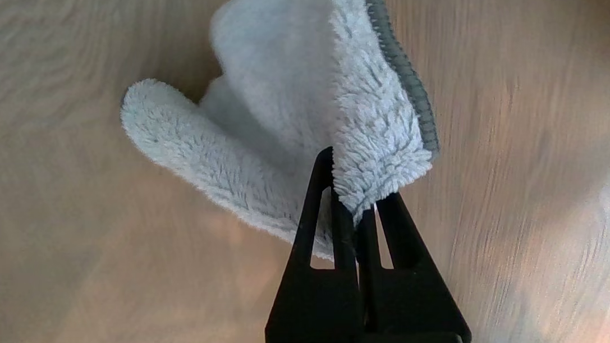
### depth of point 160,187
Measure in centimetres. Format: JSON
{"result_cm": 28.0}

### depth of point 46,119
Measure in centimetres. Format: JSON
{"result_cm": 23.9}

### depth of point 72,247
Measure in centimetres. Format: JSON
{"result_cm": 27.9}

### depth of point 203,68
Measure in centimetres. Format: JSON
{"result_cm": 25.1}

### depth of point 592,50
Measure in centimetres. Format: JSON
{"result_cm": 35.8}

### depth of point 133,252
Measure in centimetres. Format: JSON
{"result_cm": 29.8}

